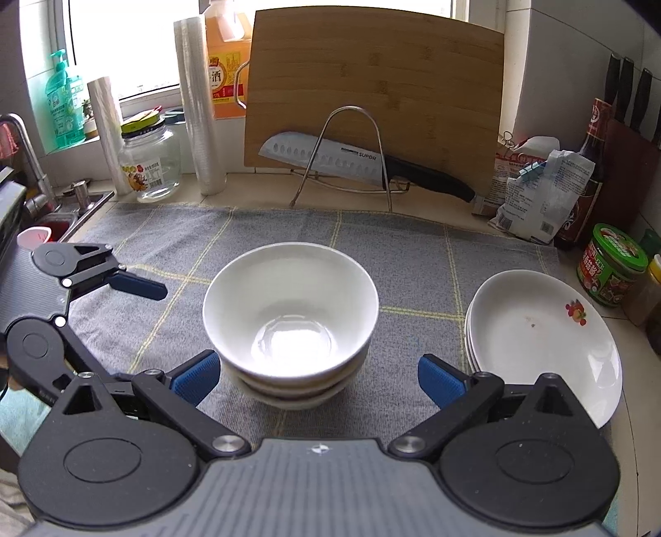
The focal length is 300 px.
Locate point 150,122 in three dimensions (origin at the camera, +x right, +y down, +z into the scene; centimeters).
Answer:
(-27.8, -26.4, 39.7)

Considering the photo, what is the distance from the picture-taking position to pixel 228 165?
521 mm

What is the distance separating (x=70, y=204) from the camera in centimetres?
52.9

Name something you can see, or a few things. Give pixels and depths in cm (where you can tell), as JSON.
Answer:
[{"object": "tabletop cloth", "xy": [413, 256], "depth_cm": 35.5}, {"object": "window", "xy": [124, 45]}, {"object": "top bowl", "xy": [289, 314], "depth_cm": 23.6}, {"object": "board", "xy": [374, 89], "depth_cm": 33.9}]

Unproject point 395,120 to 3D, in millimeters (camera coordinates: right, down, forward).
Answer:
(99, -213, 353)

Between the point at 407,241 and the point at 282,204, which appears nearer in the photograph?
the point at 407,241

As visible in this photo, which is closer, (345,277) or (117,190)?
(345,277)

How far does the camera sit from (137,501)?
32 mm

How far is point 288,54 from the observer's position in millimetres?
335

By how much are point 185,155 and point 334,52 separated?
1.118 ft

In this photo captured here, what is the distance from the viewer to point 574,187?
0.294 meters

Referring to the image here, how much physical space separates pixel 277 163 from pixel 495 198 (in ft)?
1.079

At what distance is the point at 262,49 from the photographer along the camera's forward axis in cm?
33.5

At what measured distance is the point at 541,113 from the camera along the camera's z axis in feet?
1.097

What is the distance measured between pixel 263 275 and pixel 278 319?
0.117 ft

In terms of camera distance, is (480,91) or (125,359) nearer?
(125,359)

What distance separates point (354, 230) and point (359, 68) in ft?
0.731

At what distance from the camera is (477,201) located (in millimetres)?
410
